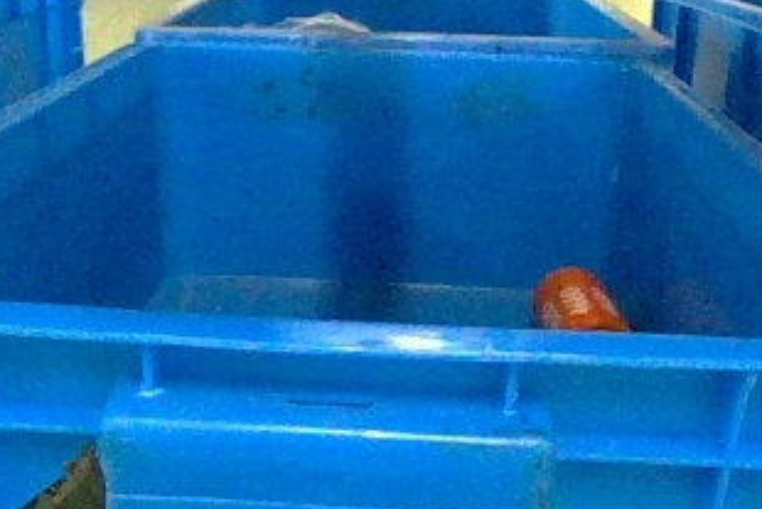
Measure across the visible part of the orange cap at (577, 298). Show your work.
Actual size ≈ 4.3 cm
Edge pixels: (534, 298), (610, 298)
Size in the image = 610 - 534 = 76 px
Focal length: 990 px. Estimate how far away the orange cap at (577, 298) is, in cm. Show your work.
Depth = focal length * actual size / size in the image = 990 * 4.3 / 76 = 56.0 cm
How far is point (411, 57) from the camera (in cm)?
61.1
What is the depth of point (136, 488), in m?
0.232
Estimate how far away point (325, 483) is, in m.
0.229
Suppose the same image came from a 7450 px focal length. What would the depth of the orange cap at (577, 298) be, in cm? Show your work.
Depth = focal length * actual size / size in the image = 7450 * 4.3 / 76 = 421.5 cm
